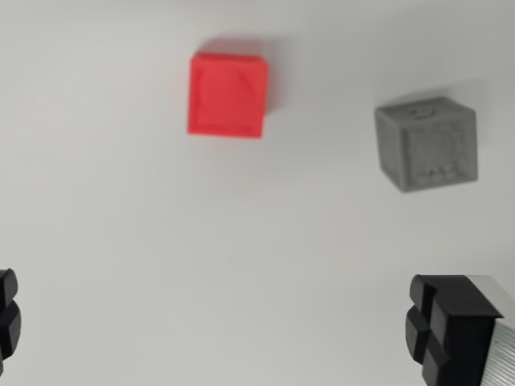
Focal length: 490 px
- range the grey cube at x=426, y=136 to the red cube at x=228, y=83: 14.8 cm
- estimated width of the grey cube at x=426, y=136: 7.2 cm
